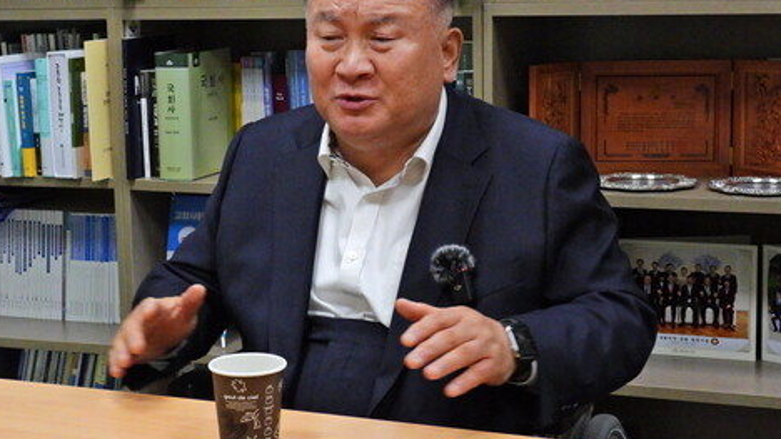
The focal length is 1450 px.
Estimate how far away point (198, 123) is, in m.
3.038
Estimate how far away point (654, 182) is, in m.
2.806
